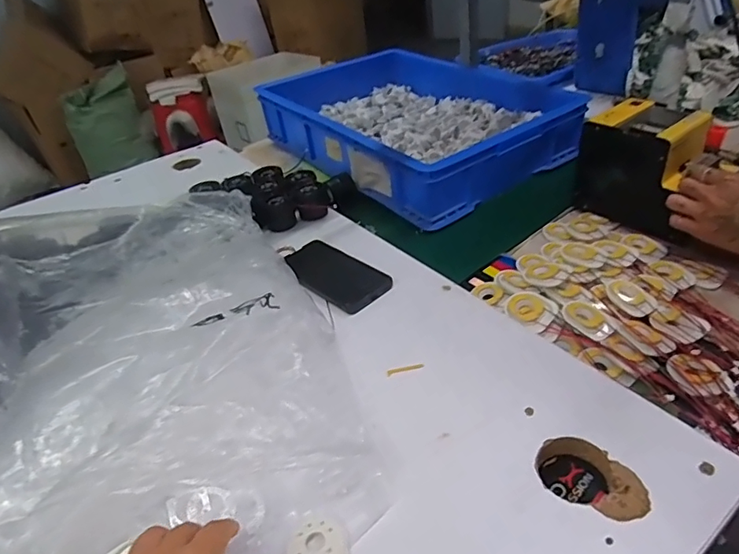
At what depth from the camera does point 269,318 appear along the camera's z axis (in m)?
0.518

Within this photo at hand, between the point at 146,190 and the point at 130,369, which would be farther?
the point at 146,190

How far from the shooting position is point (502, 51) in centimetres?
142.6

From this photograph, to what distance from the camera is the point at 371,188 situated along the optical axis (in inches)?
36.39

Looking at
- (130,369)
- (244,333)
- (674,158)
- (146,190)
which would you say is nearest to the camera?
(130,369)

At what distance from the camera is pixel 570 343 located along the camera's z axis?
0.546 meters

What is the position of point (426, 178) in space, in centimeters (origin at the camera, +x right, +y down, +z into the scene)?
(8.9, -15.1, 76.3)

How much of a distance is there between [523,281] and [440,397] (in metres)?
0.213

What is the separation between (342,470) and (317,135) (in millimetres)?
743

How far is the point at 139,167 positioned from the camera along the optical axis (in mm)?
1122

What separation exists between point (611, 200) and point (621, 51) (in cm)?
50.9

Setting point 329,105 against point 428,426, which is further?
point 329,105

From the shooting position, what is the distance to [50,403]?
0.436m

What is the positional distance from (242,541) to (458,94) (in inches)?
41.64

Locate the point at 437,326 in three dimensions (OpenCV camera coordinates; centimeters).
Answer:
(7.8, 5.7, 57.2)

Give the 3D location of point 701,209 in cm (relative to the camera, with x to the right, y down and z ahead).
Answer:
(40.2, -8.2, 58.7)

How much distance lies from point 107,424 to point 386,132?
0.852 m

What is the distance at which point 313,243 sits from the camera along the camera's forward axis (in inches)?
28.86

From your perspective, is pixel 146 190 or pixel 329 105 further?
pixel 329 105

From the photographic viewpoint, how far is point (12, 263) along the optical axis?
0.570 meters

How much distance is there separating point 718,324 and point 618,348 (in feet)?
0.414

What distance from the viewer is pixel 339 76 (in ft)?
3.966

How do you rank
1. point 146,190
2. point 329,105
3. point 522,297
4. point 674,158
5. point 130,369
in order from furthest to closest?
point 329,105, point 146,190, point 674,158, point 522,297, point 130,369
